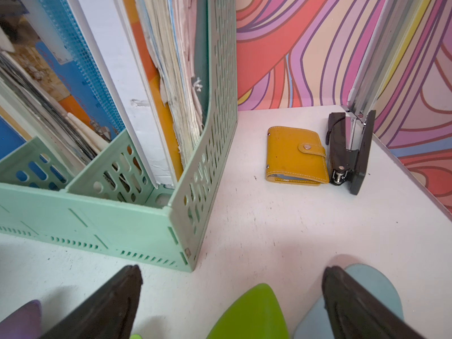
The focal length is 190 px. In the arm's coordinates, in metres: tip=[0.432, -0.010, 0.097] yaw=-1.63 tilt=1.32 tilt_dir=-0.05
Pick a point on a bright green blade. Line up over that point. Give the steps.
Bright green blade: pixel (249, 313)
Spot straight below the gripper: (237, 322)
Error right in the image ~ 0.010 m
Error up in the image ~ 0.006 m
Image right, in the arm's axes = (cos(yaw), sin(yaw)) = (cos(-1.63), sin(-1.63)) = (-0.059, -0.998)
Image up, in the arm's axes = (-sin(yaw), cos(yaw)) = (0.998, -0.059)
Move = error right * image right + error up * image up = 0.010 * (-0.059, -0.998) + 0.006 * (0.998, -0.059) = (0.005, -0.010) m
Goal = tip + move = (0.432, -0.010) + (0.005, -0.010) = (0.437, -0.020) m
Length of the move = sqrt(0.005**2 + (-0.010)**2) = 0.011 m
Lined up to begin with (within 0.02 m)? 0.011 < 0.02, so yes
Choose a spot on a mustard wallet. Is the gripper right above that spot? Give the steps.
Mustard wallet: pixel (296, 156)
Spot straight below the gripper: (237, 322)
Error right in the image ~ 0.087 m
Error up in the image ~ 0.187 m
Image right, in the arm's axes = (cos(yaw), sin(yaw)) = (cos(-1.63), sin(-1.63)) = (-0.059, -0.998)
Image up, in the arm's axes = (-sin(yaw), cos(yaw)) = (0.998, -0.059)
Move = error right * image right + error up * image up = 0.087 * (-0.059, -0.998) + 0.187 * (0.998, -0.059) = (0.181, -0.098) m
Goal = tip + move = (0.432, -0.010) + (0.181, -0.098) = (0.613, -0.108) m
Length of the move = sqrt(0.181**2 + (-0.098)**2) = 0.206 m
Lined up (within 0.02 m)? 0.206 >= 0.02, so no
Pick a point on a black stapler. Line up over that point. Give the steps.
Black stapler: pixel (349, 152)
Spot straight below the gripper: (237, 322)
Error right in the image ~ 0.162 m
Error up in the image ~ 0.186 m
Image right, in the arm's axes = (cos(yaw), sin(yaw)) = (cos(-1.63), sin(-1.63)) = (-0.059, -0.998)
Image up, in the arm's axes = (-sin(yaw), cos(yaw)) = (0.998, -0.059)
Move = error right * image right + error up * image up = 0.162 * (-0.059, -0.998) + 0.186 * (0.998, -0.059) = (0.176, -0.173) m
Goal = tip + move = (0.432, -0.010) + (0.176, -0.173) = (0.608, -0.183) m
Length of the move = sqrt(0.176**2 + (-0.173)**2) = 0.247 m
Lined up to begin with (within 0.02 m)? 0.247 >= 0.02, so no
